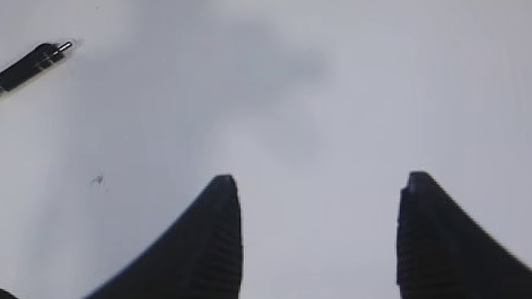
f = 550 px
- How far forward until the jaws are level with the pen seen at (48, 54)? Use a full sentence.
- The fingertips would draw even with the pen seen at (48, 54) after a forward move of 0.259 meters.
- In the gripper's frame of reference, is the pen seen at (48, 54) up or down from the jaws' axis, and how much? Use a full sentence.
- The TCP, moving up or down in the gripper's frame to center on the pen seen at (48, 54), needs to go 0.073 meters down.
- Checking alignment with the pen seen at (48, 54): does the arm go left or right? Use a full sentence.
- The side of the gripper that the pen seen at (48, 54) is on is the left.
